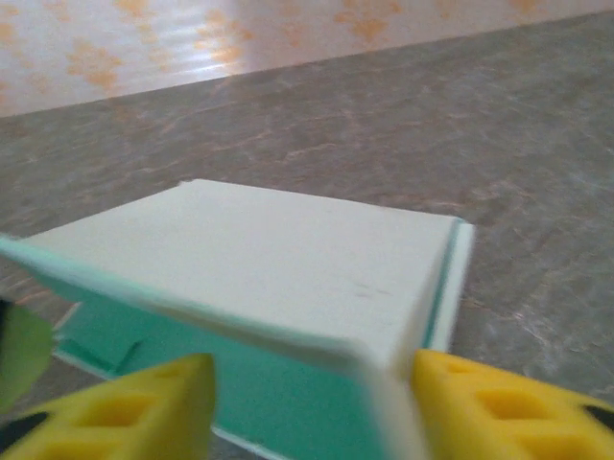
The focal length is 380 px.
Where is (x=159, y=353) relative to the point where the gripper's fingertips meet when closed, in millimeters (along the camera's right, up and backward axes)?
(-68, -21, -74)

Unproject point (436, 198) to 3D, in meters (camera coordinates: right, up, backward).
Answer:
(0.075, 0.017, -0.223)

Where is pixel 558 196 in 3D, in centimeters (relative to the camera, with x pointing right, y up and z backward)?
(13.8, 1.7, -20.7)

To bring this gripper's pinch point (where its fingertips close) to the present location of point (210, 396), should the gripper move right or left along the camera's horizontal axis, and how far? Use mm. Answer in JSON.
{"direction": "left", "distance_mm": 24}

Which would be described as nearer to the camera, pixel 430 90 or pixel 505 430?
pixel 505 430

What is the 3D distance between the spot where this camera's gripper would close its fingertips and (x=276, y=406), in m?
0.07

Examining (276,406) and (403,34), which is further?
(403,34)

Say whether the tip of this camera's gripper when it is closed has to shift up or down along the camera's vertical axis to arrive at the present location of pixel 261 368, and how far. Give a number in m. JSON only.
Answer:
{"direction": "down", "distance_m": 0.024}

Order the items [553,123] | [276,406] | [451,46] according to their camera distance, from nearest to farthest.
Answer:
[276,406]
[553,123]
[451,46]

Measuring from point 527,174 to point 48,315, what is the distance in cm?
29.6

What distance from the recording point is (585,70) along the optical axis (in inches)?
11.12

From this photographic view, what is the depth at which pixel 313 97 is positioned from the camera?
0.33m

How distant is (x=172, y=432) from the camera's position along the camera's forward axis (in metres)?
0.07

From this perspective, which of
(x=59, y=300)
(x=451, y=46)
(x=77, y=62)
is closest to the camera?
(x=59, y=300)

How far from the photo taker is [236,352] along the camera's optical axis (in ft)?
0.52

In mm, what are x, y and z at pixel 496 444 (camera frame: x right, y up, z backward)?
(28, -32, -55)

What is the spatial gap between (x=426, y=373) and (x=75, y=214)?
289 millimetres

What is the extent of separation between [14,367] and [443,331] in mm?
159

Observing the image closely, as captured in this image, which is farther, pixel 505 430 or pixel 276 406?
pixel 276 406

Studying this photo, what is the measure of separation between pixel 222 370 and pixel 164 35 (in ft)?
1.12

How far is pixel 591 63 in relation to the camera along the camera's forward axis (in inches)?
11.30

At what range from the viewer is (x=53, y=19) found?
35.9cm

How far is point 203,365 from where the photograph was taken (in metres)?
0.08

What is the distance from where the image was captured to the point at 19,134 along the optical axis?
1.303 feet

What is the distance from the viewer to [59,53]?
38.2cm

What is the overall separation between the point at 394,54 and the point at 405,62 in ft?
0.07

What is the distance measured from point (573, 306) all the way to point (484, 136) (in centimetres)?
13.1
